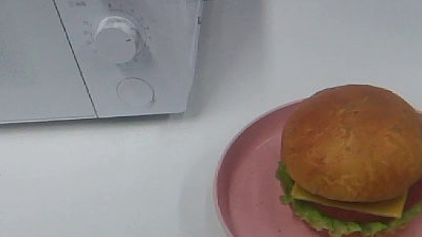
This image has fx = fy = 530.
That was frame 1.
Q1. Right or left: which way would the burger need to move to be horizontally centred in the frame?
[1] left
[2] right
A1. [1] left

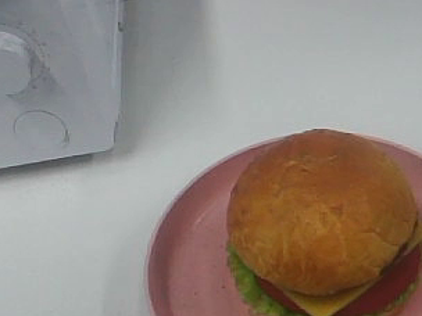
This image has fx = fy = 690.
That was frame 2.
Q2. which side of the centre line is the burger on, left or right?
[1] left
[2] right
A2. [2] right

